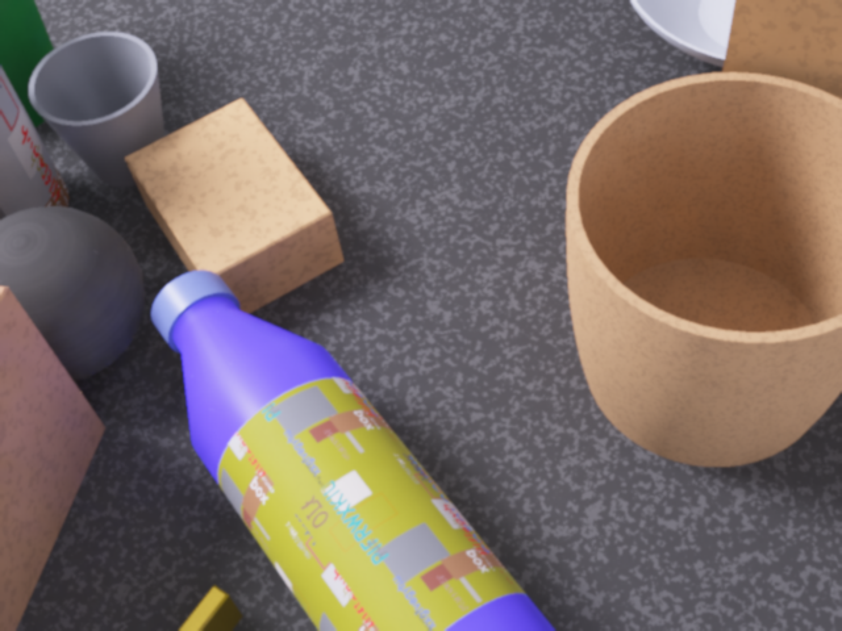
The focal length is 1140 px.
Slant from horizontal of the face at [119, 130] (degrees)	79
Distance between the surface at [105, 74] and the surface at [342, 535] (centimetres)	25.7
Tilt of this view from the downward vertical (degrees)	34
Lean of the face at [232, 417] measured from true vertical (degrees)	60
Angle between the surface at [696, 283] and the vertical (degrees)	90
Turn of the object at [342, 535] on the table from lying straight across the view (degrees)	54
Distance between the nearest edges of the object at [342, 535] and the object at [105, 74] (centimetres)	8.2
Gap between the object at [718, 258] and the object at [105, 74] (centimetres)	18.7
